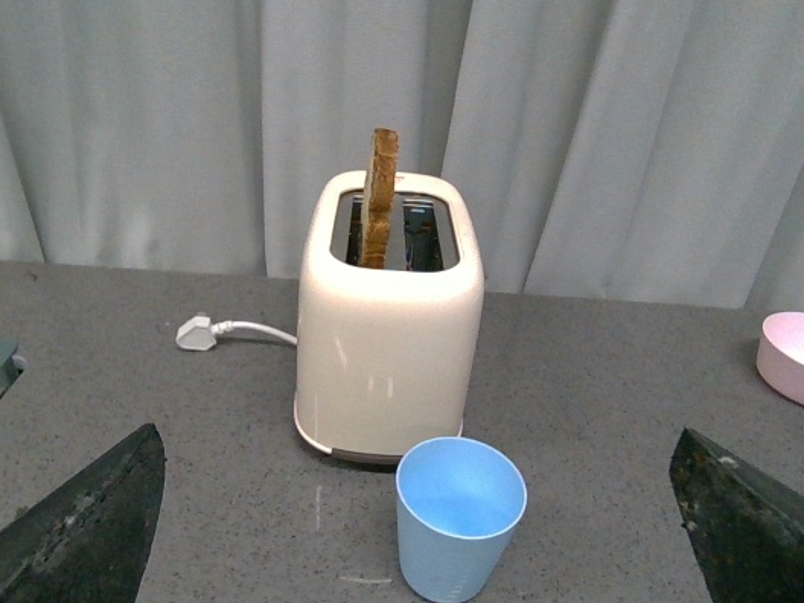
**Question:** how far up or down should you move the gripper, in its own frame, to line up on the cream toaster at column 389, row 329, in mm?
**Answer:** down: 130

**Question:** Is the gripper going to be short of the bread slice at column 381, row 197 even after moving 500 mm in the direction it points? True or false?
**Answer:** False

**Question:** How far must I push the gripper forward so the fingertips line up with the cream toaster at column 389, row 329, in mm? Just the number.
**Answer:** 272

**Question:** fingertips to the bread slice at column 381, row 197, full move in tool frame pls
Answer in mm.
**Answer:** right: 6 / down: 50 / forward: 301

